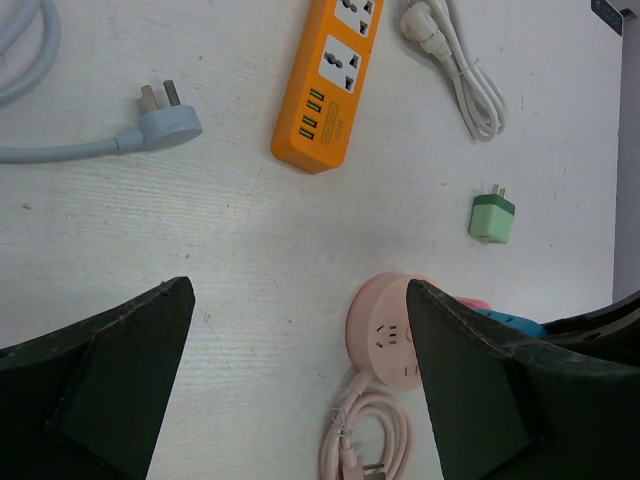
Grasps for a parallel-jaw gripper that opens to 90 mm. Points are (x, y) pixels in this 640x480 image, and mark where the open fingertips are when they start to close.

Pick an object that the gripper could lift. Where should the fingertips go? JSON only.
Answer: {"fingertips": [[143, 102], [165, 164]]}

